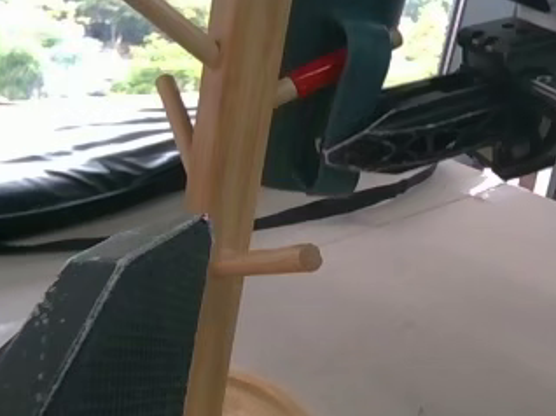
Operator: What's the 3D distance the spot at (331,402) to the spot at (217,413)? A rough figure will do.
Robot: around 3 in
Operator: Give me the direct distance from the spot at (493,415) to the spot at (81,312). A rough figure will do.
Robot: around 13 in
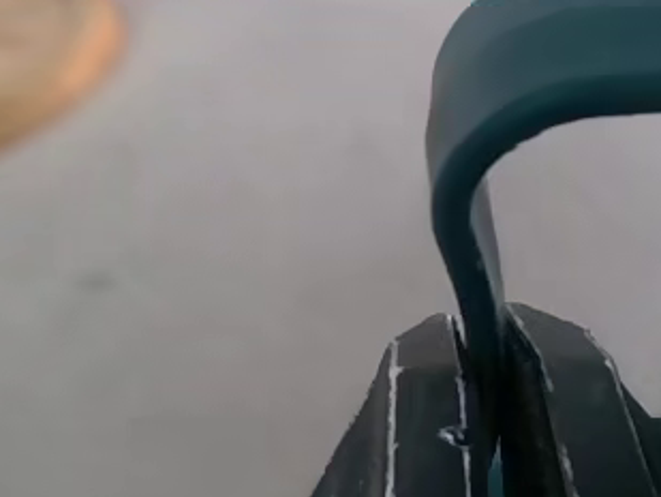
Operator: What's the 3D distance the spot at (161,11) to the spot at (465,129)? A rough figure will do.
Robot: around 9 in
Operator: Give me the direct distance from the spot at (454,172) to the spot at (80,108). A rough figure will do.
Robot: around 8 in
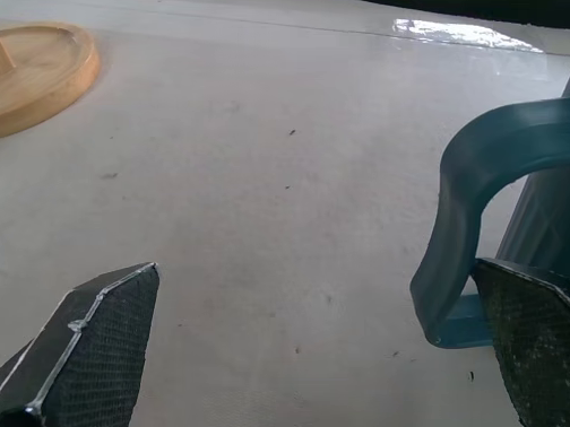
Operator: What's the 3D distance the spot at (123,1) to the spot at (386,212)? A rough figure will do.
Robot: around 10 in
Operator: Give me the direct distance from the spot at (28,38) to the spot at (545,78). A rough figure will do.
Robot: around 12 in
